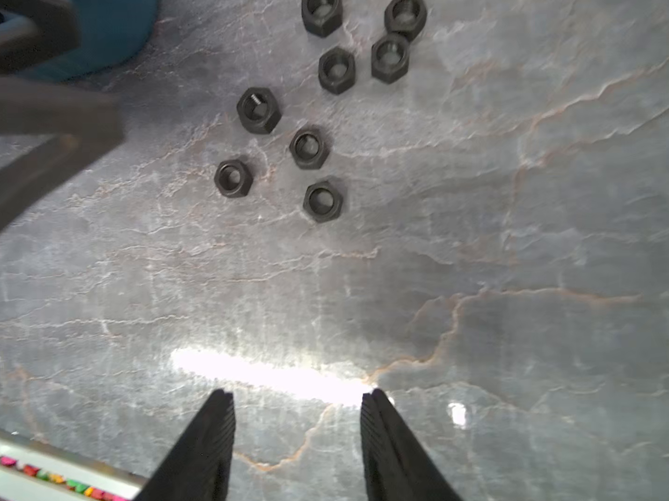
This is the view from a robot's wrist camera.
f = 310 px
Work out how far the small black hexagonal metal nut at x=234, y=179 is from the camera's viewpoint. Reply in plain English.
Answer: Approximately 20.2 cm.
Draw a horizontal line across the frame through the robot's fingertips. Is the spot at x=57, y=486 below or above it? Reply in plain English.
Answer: In the frame, the spot at x=57, y=486 is below the robot's fingertips.
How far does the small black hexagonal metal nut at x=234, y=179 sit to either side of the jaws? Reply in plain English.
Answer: It comes to 3.9 cm left.
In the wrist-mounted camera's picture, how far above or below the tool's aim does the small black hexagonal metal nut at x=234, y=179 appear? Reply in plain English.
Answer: Around 2.6 cm up, I think.
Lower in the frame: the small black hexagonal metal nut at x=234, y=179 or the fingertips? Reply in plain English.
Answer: In the frame, the fingertips appear lower than the small black hexagonal metal nut at x=234, y=179.
